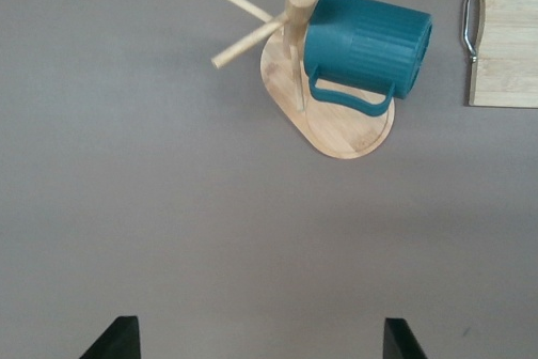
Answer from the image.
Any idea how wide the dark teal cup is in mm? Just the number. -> 97
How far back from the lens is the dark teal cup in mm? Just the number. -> 339
